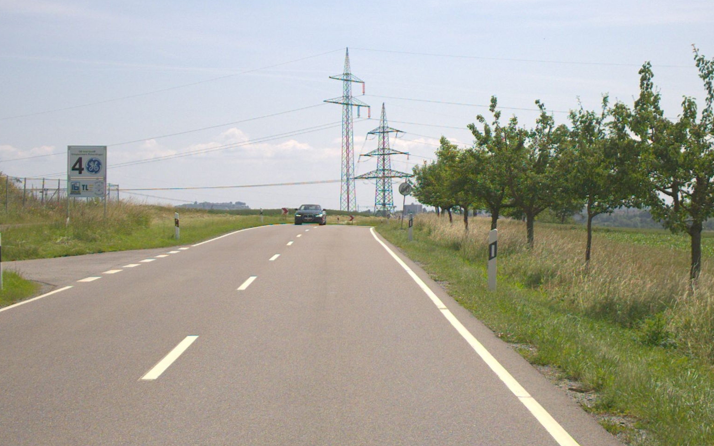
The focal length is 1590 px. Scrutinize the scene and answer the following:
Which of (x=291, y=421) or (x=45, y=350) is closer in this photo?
(x=291, y=421)

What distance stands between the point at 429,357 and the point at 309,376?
2.15m

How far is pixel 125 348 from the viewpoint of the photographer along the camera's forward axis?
634 inches

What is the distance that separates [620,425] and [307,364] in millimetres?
4160

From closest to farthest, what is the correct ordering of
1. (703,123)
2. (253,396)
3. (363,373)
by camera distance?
(253,396)
(363,373)
(703,123)

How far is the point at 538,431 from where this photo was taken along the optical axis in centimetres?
1059

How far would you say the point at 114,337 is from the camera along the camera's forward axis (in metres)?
17.2

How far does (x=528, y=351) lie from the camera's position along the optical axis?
1652 cm

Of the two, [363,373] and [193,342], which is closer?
[363,373]

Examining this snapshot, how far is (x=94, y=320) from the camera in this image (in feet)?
64.7

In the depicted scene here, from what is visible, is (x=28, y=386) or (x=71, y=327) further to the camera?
(x=71, y=327)

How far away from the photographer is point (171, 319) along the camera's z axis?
63.8 feet

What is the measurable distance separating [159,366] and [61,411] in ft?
9.71

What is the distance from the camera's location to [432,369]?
47.0ft

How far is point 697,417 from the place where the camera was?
1095 centimetres

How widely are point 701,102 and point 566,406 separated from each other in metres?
11.6

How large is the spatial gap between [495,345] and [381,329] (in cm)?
190

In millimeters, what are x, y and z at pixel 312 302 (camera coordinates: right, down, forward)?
(-631, 1122, 22554)

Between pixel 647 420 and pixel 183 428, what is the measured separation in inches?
133

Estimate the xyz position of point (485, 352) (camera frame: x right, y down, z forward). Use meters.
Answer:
(1.29, 1.29, 15.98)

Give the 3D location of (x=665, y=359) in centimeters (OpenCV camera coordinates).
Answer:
(309, 136, 1592)

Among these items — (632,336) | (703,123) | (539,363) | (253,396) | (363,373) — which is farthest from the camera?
(703,123)

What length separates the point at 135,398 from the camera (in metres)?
12.0
